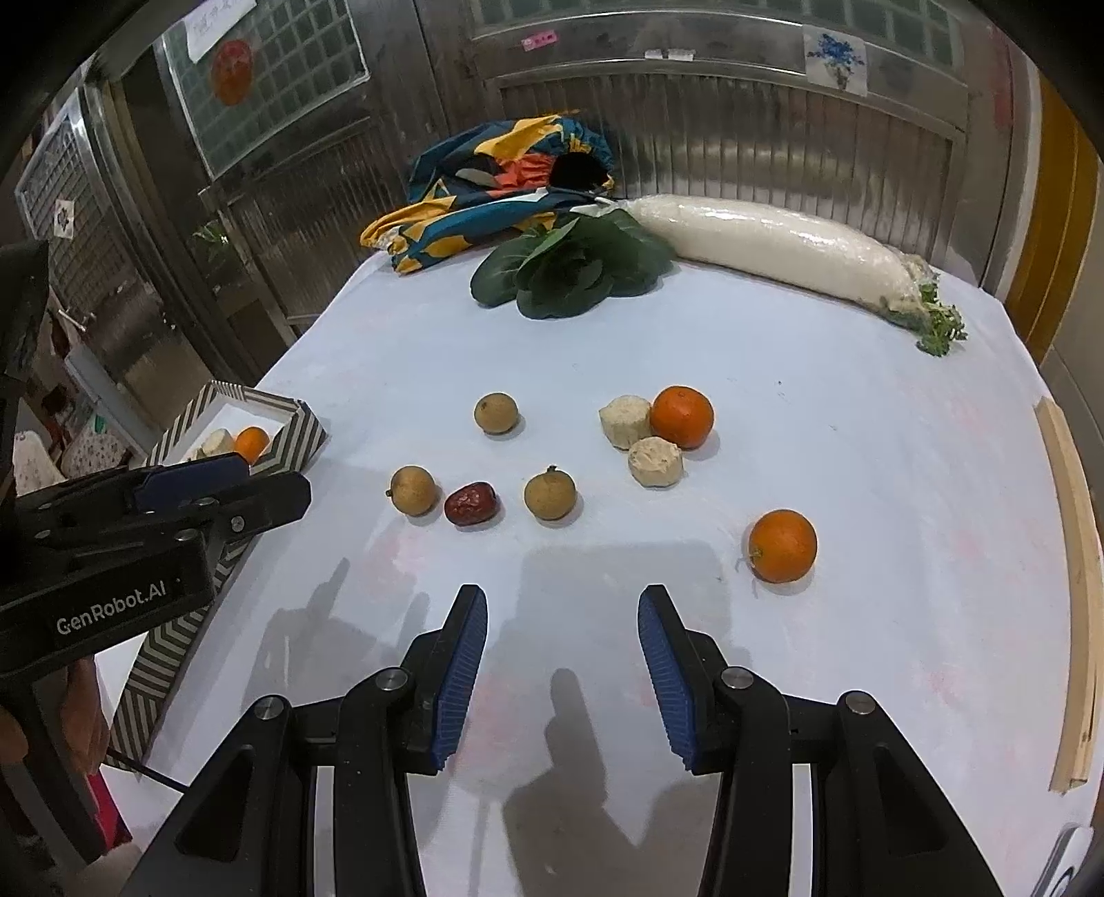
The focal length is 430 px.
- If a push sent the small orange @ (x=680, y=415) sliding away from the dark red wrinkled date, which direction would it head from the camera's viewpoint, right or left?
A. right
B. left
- A. right
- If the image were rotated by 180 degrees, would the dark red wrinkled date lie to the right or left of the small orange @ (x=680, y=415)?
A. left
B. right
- B. right
